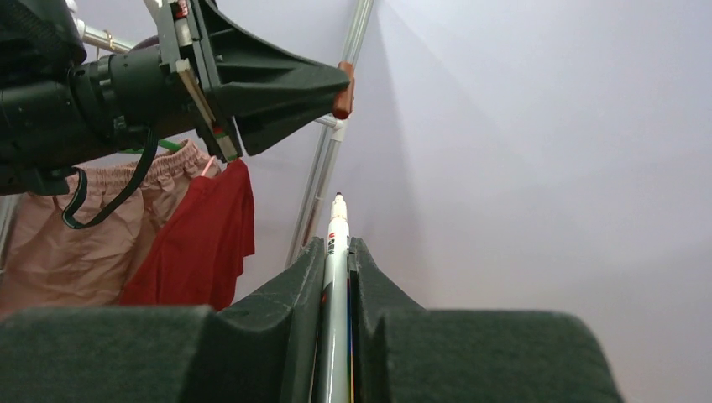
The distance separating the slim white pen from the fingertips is 6.4 centimetres.
